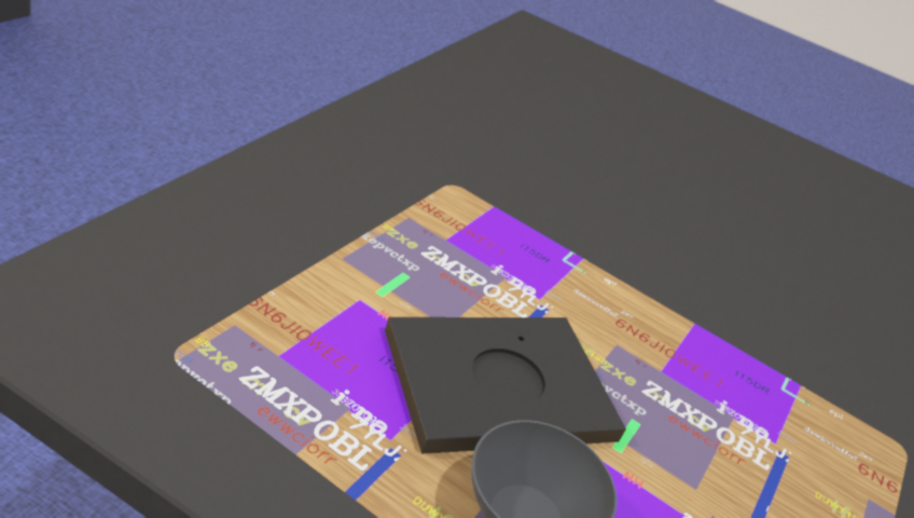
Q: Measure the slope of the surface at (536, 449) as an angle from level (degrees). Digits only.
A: 60
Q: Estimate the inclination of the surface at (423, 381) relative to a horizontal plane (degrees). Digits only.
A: 0
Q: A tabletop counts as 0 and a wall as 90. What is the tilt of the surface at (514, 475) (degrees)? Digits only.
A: 49
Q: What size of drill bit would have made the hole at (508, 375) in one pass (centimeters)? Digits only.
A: 4.9
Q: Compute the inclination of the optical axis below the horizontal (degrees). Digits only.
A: 35
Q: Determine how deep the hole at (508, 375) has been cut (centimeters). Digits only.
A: 0.4
